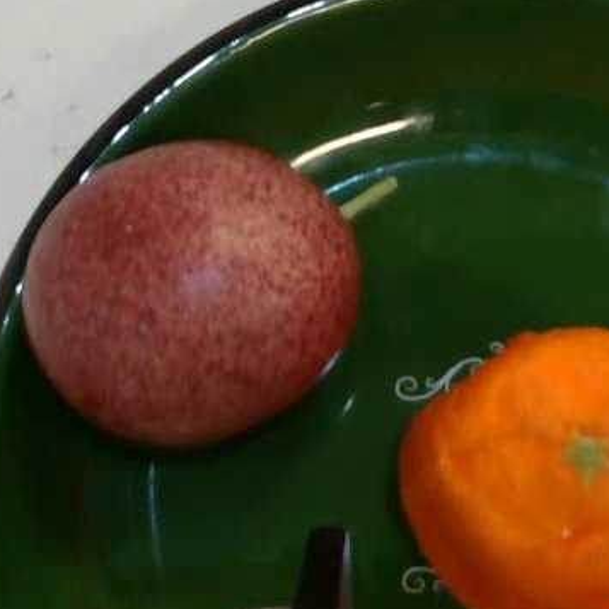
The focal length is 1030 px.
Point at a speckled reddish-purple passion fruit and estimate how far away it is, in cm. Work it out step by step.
Position in the image: (191, 280)
Edge pixels: (42, 364), (341, 215)
Apparent size = sqrt((341 - 42)**2 + (364 - 215)**2) = 334 px
Physical size ~ 6.6 cm
Depth = focal length * physical size / apparent size = 1030 * 6.6 / 334 = 20.4 cm
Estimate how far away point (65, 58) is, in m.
0.262
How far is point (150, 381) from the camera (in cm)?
19.2
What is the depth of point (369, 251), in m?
0.252
